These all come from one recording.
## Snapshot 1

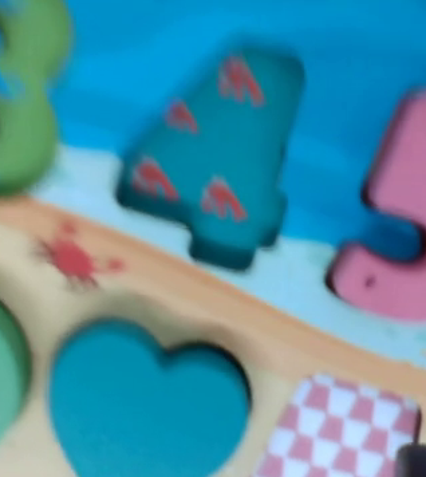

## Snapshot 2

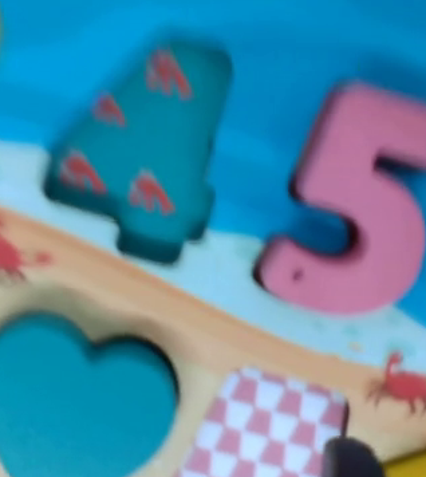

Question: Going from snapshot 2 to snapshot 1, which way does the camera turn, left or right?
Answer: left

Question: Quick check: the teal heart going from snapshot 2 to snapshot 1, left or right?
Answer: right

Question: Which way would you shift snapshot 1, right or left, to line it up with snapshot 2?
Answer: left

